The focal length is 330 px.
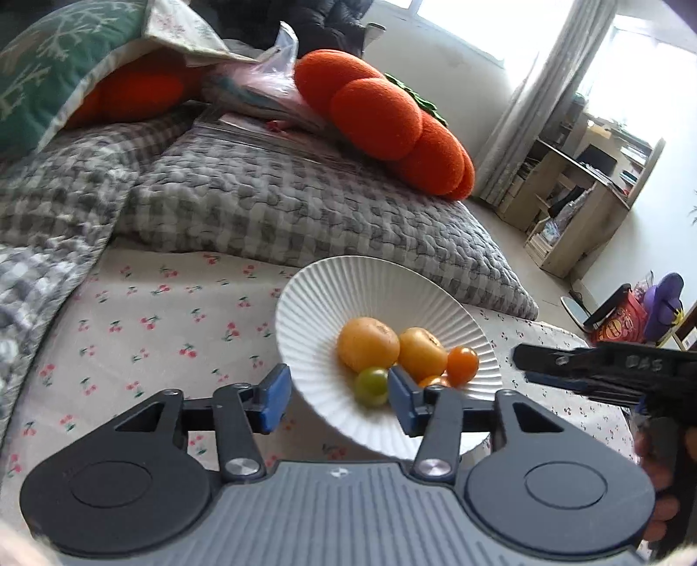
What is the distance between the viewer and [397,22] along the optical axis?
1516mm

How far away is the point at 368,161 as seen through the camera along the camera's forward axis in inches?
19.13

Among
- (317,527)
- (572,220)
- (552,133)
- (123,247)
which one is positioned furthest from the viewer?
(552,133)

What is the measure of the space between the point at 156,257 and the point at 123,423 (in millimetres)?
259

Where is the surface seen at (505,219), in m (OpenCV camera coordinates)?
(1.269, -0.597, 2.177)

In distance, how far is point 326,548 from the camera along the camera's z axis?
0.041m

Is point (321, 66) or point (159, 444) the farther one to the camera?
point (321, 66)

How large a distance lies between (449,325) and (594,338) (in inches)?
62.59

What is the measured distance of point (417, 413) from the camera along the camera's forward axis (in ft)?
0.324

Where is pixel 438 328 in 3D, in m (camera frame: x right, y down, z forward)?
(0.102, 0.031, 0.321)

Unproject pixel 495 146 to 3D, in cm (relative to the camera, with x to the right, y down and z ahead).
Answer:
(110.3, -106.9, 191.3)

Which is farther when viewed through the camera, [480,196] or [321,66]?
[480,196]

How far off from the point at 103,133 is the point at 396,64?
6.866 feet

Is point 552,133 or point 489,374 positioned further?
point 552,133

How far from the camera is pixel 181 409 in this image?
0.269ft

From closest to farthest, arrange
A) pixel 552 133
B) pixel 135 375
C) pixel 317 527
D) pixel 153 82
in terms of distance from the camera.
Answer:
pixel 317 527 < pixel 135 375 < pixel 153 82 < pixel 552 133

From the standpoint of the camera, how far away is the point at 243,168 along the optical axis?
1.079ft

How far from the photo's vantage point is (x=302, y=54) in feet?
2.445

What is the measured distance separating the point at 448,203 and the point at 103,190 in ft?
1.622

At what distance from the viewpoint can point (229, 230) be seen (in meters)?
0.310

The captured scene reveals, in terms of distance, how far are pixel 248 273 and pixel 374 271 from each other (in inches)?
5.02

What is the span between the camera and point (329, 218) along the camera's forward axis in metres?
0.342
